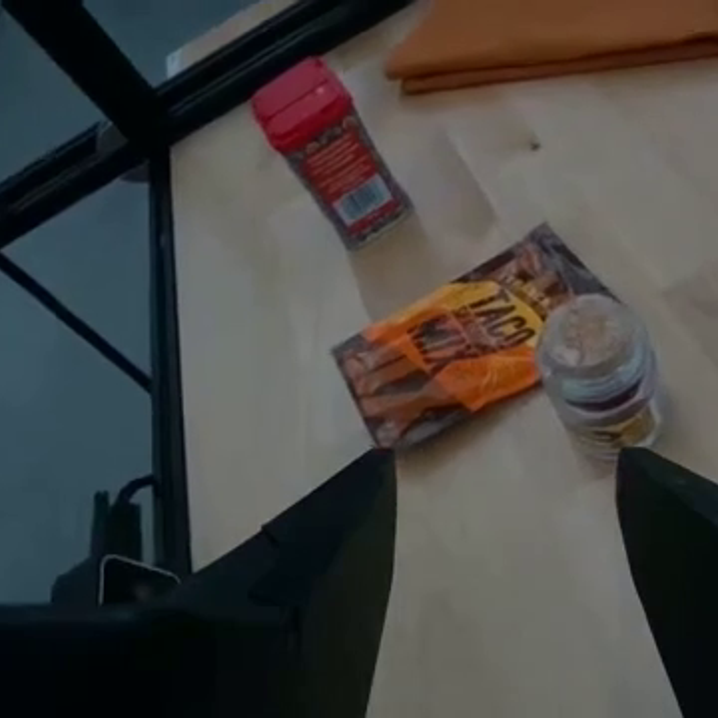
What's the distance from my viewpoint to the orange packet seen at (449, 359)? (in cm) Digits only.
28.8
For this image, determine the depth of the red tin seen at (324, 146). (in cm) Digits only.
32.9
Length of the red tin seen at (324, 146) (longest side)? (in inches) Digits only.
3.7
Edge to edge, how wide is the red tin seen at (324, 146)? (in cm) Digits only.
4.4
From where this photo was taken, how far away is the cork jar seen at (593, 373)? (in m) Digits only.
0.212
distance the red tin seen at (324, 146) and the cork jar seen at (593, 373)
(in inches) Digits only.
7.7
